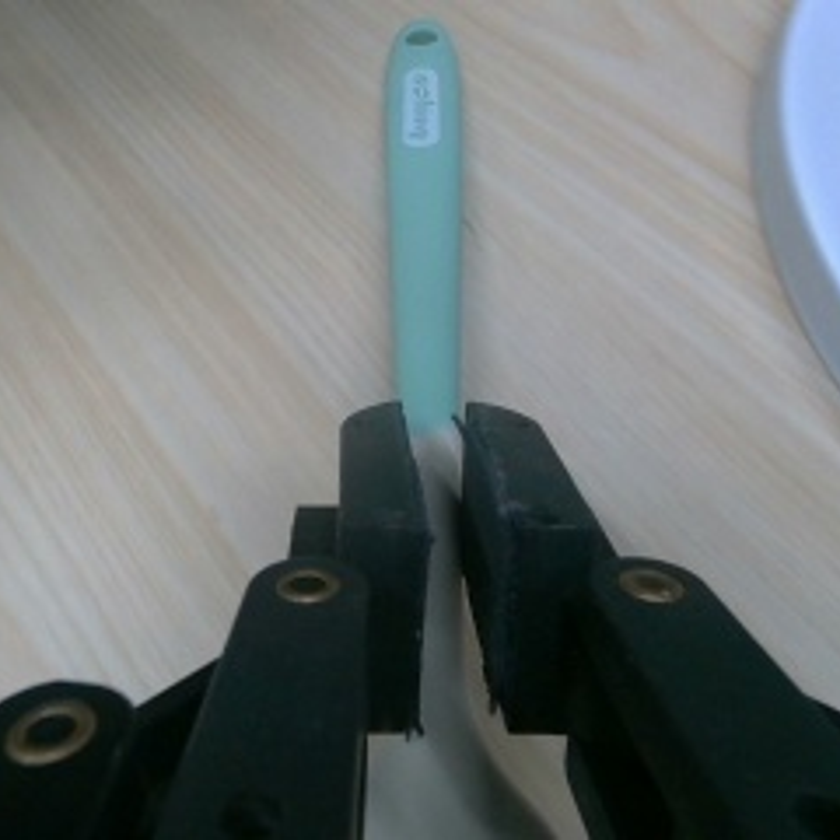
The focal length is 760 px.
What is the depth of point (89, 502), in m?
0.131
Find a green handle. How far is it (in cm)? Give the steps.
Location: (425, 229)
Edge pixels: (390, 229), (464, 228)
Span in pixels = √((464 − 390)² + (229 − 228)²) = 74 px
Actual span ≈ 1.2 cm
Distance = focal length × actual span ÷ span in pixels = 760 × 1.2 ÷ 74 = 12.3 cm
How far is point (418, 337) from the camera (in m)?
0.107
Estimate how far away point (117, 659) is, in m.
0.120
